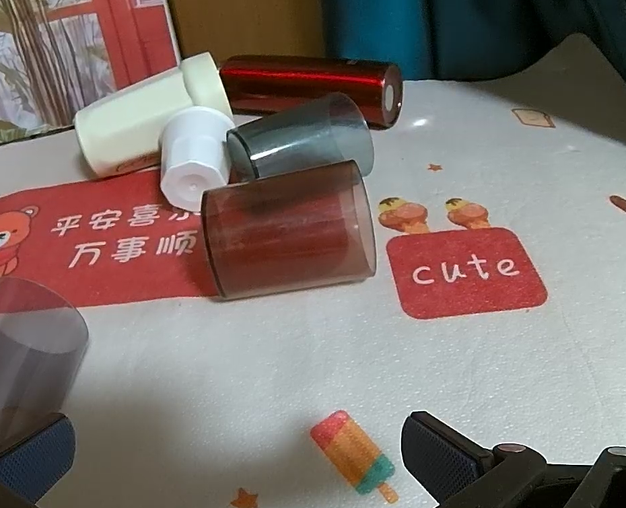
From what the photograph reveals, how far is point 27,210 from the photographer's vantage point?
0.40m

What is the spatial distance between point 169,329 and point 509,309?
0.644ft

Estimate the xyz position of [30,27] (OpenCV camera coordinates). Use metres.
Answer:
(-0.407, -0.353, 0.614)

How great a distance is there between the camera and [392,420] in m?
0.22

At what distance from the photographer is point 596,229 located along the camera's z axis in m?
0.32

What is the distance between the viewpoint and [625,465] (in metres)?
0.07

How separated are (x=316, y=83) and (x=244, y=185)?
0.694 ft

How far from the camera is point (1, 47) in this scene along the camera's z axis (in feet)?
2.02

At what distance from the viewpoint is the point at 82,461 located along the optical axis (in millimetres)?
212

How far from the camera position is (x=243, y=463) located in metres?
0.21

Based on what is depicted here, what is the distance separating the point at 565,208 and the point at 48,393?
363 mm

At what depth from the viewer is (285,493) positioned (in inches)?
7.81

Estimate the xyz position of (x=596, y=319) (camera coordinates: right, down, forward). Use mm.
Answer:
(168, 34, 260)

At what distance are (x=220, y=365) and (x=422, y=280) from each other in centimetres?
12.8

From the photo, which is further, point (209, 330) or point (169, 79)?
point (169, 79)

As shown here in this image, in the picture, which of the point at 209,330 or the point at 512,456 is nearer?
the point at 512,456

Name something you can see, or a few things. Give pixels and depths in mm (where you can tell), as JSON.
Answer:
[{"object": "shiny red cylinder", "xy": [309, 87]}, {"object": "dark grey cup", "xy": [303, 140], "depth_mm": 337}, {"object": "brown-red cup", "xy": [289, 231], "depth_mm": 264}]

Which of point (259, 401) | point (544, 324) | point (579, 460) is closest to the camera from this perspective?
point (579, 460)
